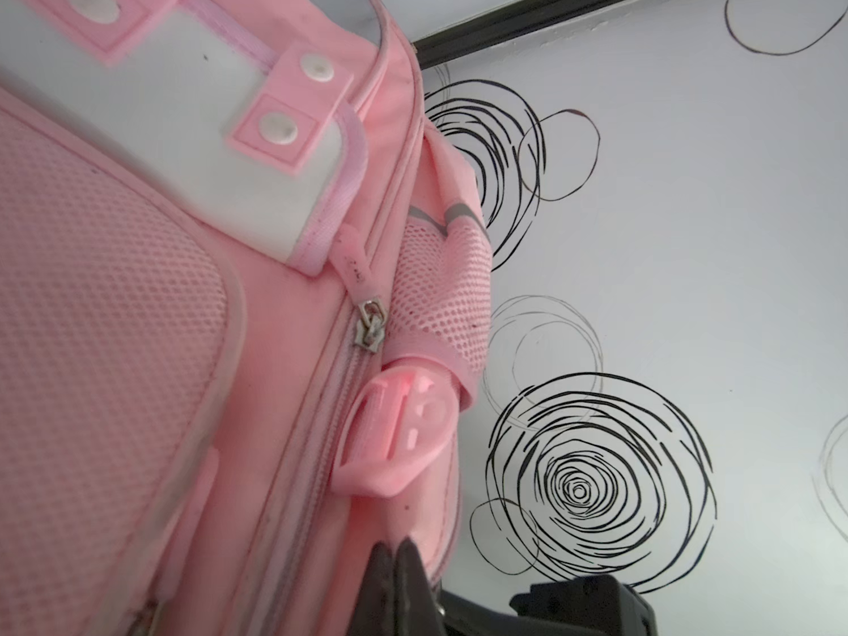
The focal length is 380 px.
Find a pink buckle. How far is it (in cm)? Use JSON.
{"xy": [408, 399], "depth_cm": 11.1}
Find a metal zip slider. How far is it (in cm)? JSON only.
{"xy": [144, 624], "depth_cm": 8.5}
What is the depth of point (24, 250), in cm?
8.6
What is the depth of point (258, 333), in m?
0.11
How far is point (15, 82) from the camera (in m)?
0.10
